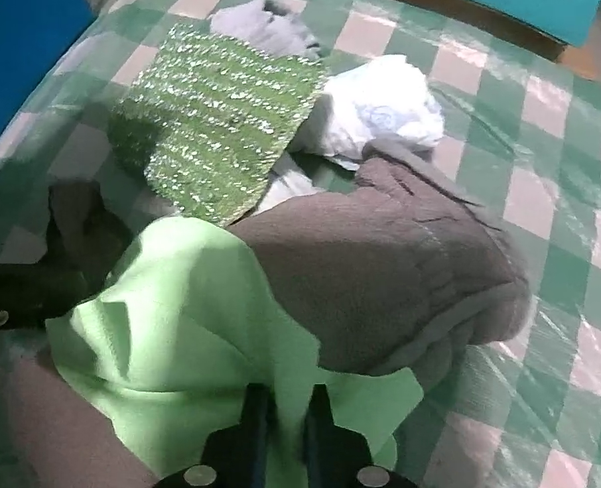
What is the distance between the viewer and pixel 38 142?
203mm

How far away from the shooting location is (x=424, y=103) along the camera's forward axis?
0.161m

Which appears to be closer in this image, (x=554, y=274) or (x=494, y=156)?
(x=554, y=274)

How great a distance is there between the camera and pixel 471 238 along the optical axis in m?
0.128

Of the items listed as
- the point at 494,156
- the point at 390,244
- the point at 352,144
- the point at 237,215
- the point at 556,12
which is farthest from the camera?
the point at 556,12

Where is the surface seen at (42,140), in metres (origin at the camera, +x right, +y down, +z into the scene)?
(-0.151, -0.066, 0.203)

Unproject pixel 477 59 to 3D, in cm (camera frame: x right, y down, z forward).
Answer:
(10.9, -11.8, 22.0)

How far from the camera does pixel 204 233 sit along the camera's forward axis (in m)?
0.128

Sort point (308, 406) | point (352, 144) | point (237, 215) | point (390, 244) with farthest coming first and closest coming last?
1. point (352, 144)
2. point (237, 215)
3. point (390, 244)
4. point (308, 406)

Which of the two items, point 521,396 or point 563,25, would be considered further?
point 563,25

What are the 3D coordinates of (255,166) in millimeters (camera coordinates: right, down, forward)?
(-16, -28, 147)

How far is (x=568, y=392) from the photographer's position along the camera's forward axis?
0.160 metres

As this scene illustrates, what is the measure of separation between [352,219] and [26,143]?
0.202m

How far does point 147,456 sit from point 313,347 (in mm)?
65

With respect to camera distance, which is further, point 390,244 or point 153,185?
point 153,185

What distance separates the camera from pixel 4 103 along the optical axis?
0.688 ft

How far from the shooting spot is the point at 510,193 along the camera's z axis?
7.85 inches

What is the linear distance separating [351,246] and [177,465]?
0.088 metres

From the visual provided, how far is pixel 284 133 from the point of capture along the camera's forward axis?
14.3 cm

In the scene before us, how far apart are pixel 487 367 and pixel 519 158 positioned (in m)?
0.118

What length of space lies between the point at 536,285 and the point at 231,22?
0.201 m

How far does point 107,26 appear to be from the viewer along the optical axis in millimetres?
237

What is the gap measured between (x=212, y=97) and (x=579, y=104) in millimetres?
221
